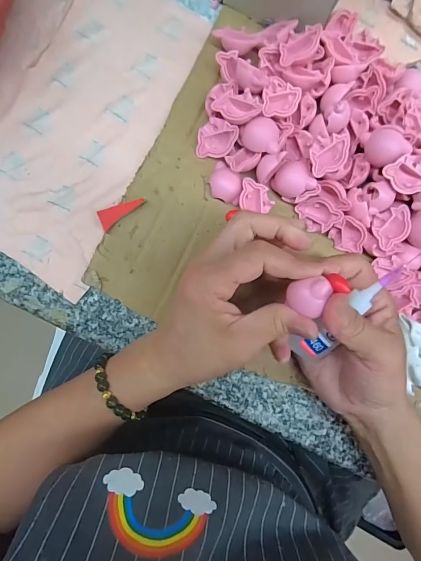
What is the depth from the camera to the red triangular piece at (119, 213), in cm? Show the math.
Opposite edges: (98, 218), (145, 200)
Real size parallel to the image plane ≈ 4.0 cm
Size in pixels = √((145 - 98)² + (218 - 200)²) = 50 px
Focal length ≈ 350 px
Distance = focal length · real size / size in pixels = 350 · 4.0 / 50 = 28.0 cm
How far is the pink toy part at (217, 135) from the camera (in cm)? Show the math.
Opposite edges: (197, 136), (238, 136)
Real size parallel to the image plane ≈ 3.3 cm
Size in pixels = 238 - 197 = 41 px
Distance = focal length · real size / size in pixels = 350 · 3.3 / 41 = 28.2 cm
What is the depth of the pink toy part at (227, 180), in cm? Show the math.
Opposite edges: (224, 163), (211, 196)
Real size parallel to the image plane ≈ 2.9 cm
Size in pixels = √((224 - 211)² + (196 - 163)²) = 35 px
Distance = focal length · real size / size in pixels = 350 · 2.9 / 35 = 29.0 cm
